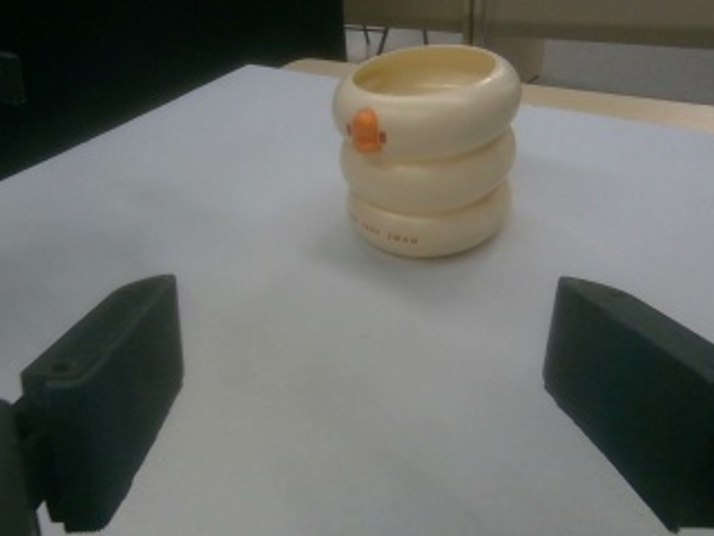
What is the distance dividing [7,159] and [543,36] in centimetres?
158.0

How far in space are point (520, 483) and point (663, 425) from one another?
0.133 metres

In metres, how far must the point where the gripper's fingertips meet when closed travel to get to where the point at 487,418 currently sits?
0.131

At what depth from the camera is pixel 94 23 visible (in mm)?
691

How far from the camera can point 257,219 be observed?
13.98 inches

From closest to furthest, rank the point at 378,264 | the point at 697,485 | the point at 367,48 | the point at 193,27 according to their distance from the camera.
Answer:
1. the point at 697,485
2. the point at 378,264
3. the point at 193,27
4. the point at 367,48

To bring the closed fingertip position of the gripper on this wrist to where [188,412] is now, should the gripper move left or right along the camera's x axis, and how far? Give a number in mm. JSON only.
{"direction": "left", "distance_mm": 82}

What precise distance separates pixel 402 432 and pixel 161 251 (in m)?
0.220

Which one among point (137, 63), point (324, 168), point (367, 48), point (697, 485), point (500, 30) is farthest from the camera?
point (367, 48)

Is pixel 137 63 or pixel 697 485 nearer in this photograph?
pixel 697 485

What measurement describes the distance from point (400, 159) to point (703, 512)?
0.205m

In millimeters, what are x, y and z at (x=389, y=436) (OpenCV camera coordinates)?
(14, 74, 213)

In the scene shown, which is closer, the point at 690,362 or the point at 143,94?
the point at 690,362

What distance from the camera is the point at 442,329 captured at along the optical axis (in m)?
0.257

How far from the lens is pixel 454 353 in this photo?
0.803 feet

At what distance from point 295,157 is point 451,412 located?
279 millimetres

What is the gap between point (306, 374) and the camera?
0.243 m

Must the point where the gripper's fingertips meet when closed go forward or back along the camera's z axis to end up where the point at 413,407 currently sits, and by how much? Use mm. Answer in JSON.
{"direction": "forward", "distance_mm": 110}

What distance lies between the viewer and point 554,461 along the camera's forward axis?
0.653 ft

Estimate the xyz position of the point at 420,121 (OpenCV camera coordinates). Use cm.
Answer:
(3.1, -7.1, 23.9)

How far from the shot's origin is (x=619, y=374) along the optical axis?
0.084 m

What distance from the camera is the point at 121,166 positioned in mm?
455

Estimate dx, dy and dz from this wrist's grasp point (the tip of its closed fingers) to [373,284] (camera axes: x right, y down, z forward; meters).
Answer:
(0.010, 0.003, 0.176)

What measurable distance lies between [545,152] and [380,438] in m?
0.271

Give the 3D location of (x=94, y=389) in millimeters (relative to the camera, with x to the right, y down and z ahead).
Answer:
(-29, 13, 51)

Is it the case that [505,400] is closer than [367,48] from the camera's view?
Yes

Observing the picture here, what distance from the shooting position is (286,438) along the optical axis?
21.7 centimetres
